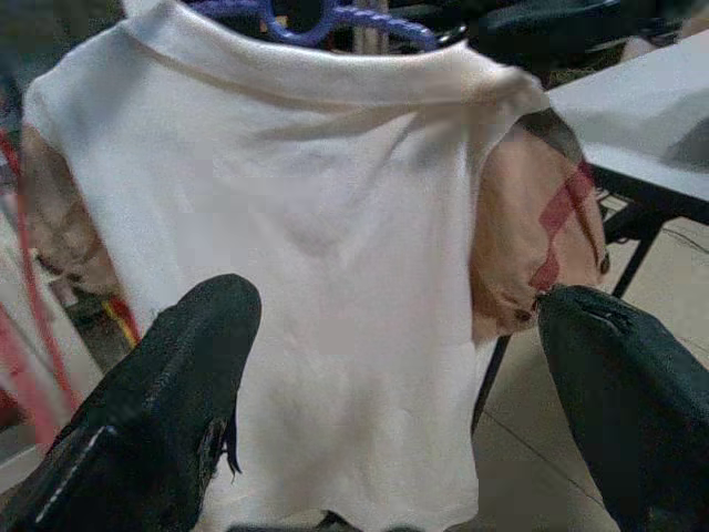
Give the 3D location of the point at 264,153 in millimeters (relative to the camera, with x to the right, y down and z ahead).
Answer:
(-60, -72, 288)

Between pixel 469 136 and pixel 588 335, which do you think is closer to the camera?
pixel 588 335

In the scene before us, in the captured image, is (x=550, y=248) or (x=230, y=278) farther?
(x=550, y=248)

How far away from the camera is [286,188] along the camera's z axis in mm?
304

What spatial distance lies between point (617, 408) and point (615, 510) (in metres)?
0.017

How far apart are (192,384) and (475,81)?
233 millimetres

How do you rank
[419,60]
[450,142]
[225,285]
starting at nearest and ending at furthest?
1. [225,285]
2. [419,60]
3. [450,142]

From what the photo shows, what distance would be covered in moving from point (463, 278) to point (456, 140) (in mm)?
105

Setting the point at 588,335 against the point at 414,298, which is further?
the point at 414,298

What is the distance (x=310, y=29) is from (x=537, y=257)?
200 millimetres

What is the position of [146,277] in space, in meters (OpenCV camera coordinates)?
(-0.160, 0.009, 0.342)

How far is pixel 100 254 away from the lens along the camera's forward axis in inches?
13.72

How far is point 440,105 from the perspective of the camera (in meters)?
0.268

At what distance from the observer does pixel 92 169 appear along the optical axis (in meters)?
0.296

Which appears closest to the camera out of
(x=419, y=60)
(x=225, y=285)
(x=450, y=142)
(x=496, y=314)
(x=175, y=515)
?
(x=175, y=515)

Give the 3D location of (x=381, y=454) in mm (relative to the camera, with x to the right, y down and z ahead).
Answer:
(24, 195, 464)

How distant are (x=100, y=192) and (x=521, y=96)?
0.275 m

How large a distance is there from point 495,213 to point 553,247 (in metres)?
0.045

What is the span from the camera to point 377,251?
337mm

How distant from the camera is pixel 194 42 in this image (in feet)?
0.803

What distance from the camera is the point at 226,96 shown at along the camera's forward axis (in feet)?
0.868

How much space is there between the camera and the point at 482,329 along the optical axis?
36.5 centimetres

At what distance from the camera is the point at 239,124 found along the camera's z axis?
275 mm
